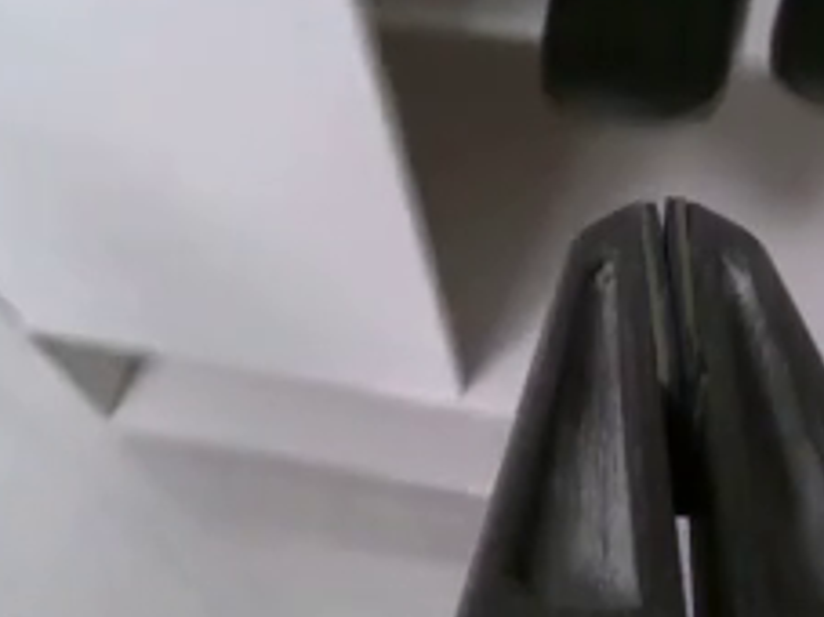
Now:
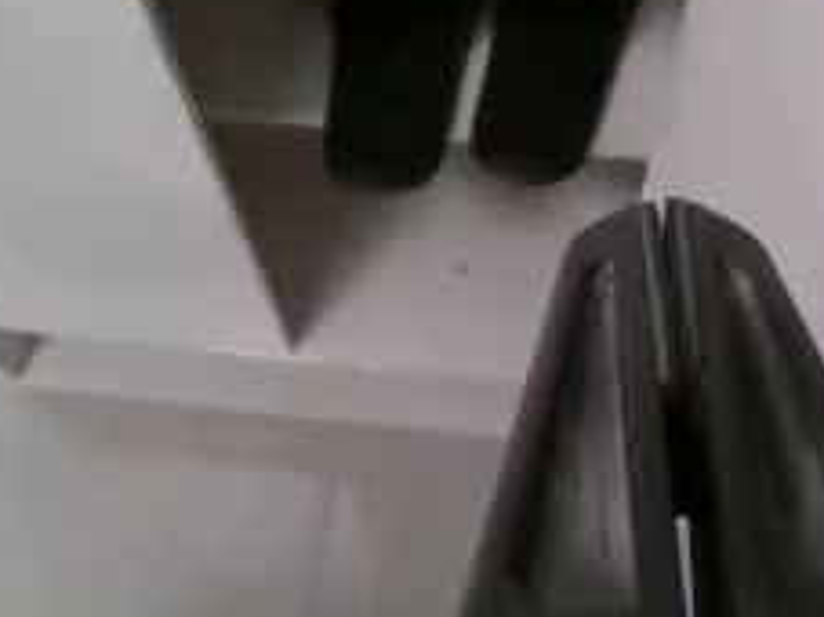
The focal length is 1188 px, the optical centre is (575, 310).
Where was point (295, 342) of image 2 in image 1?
[469, 380]
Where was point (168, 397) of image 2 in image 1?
[299, 455]
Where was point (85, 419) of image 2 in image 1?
[193, 476]
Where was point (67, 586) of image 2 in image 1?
out of view
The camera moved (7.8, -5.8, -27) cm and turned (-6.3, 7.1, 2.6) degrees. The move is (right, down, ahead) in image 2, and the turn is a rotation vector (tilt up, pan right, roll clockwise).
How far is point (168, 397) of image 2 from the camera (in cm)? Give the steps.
Match in image 1: (299, 455)
Lens distortion: small
With the camera's turn undone = (299, 455) rotated by (6.3, -7.1, -2.6) degrees = (145, 343)
Shift in y = 343 - 397 = -54 px
Pixels from centre = 343 - 310 = 33 px
Depth = (focal length × move down - pixels from centre × move ahead) / shift = (1188 × (-5.8) - 33 × (-27)) / (-54) = (-6890.4 - (-891)) / (-54) = -5999.4 / (-54) = 111.1 cm
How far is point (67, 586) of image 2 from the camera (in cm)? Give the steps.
Match in image 1: out of view, so can't triangulate
Estimated depth ≈ 103.6 cm
